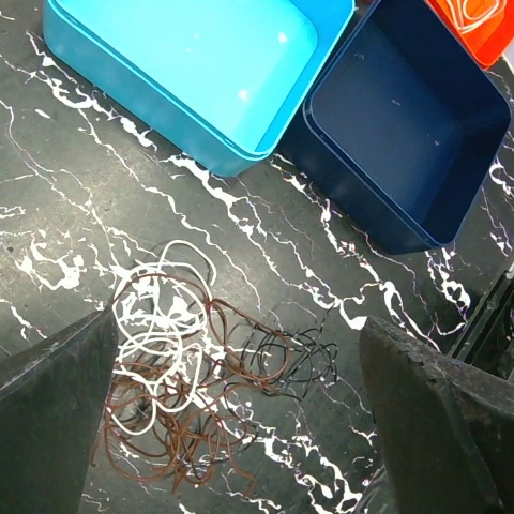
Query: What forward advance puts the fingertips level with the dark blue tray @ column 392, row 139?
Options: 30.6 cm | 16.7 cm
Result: 30.6 cm
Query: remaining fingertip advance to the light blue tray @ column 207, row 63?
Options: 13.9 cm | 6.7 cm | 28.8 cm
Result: 28.8 cm
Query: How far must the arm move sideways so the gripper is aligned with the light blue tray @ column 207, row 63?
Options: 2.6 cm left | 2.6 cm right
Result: 2.6 cm left
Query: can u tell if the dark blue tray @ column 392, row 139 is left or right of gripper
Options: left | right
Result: right
